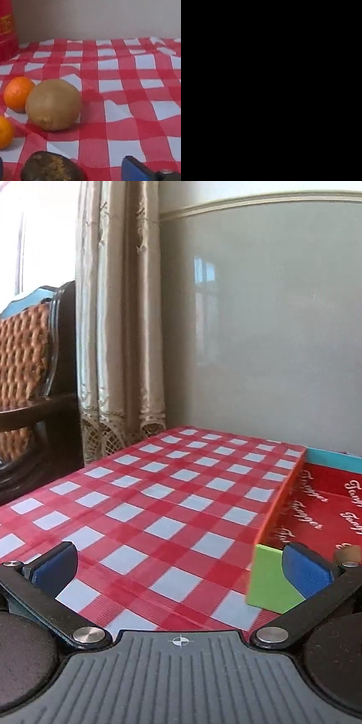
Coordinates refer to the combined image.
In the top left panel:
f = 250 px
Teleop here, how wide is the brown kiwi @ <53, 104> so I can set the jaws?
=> About 5.4 cm.
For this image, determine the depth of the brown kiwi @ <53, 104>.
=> About 21.7 cm.
